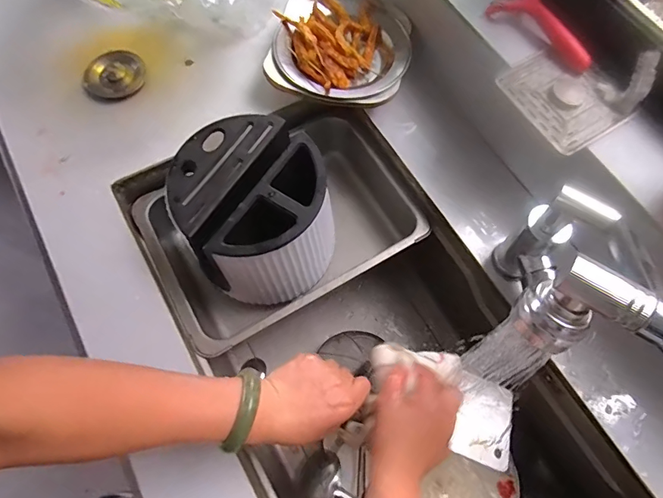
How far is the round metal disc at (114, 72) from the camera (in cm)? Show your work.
Opposite edges: (83, 74), (146, 74)
Physical span ≈ 8.9 cm
Span in pixels = 146 - 83 = 63 px
Focal length ≈ 430 px
Distance from the camera = focal length * physical span / span in pixels = 430 * 8.9 / 63 = 60.7 cm
